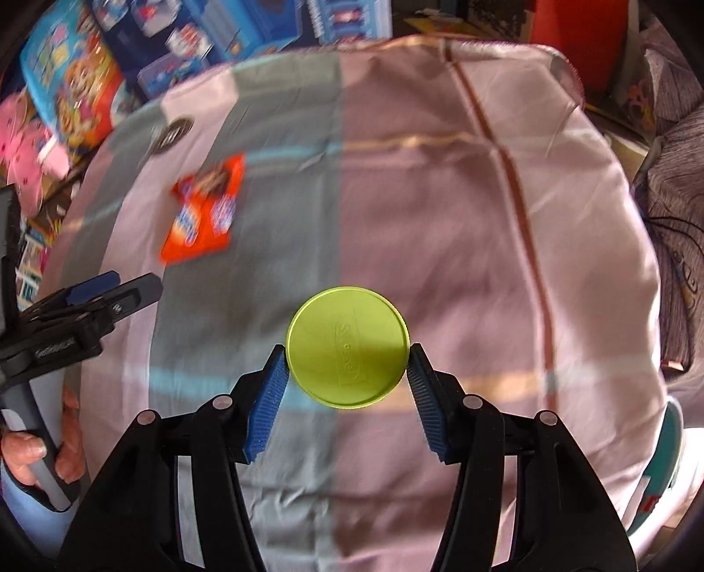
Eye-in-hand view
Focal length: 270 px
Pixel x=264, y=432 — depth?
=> 7.7 centimetres
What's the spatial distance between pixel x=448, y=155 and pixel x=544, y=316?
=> 14.8 centimetres
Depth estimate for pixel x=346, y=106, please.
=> 25.0 centimetres
